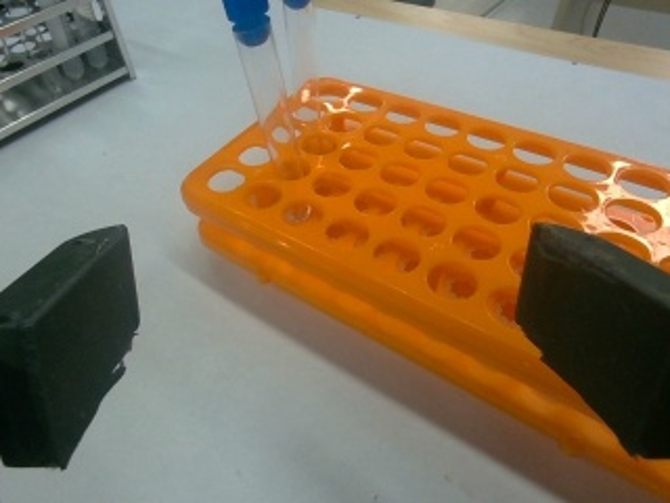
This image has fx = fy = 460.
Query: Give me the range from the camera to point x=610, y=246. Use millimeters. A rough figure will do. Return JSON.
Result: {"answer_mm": 85}
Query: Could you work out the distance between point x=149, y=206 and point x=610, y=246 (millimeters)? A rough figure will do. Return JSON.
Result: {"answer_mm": 250}
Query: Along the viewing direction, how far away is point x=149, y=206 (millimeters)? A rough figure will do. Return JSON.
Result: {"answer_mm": 272}
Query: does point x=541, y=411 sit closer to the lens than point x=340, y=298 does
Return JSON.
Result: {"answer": true}
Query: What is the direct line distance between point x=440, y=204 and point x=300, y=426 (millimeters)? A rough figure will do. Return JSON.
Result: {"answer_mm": 108}
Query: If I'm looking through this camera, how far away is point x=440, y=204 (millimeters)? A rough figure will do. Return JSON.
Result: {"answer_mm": 195}
